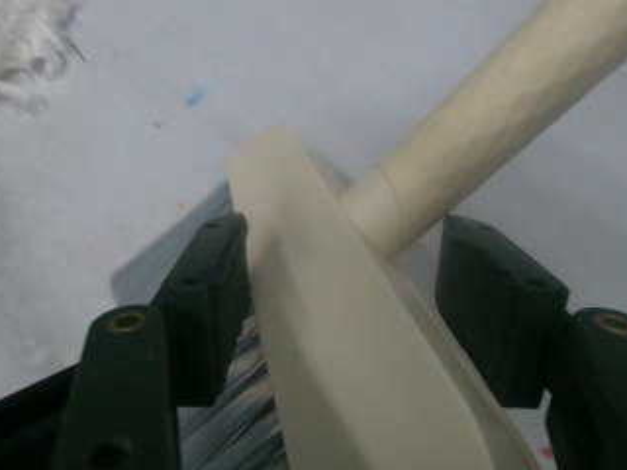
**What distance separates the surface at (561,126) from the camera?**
around 17.4 centimetres

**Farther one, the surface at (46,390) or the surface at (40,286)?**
the surface at (40,286)

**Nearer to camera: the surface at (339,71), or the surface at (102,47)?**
the surface at (339,71)

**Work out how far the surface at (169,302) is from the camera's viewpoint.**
around 7.1 centimetres

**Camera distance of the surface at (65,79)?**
around 22.8 centimetres

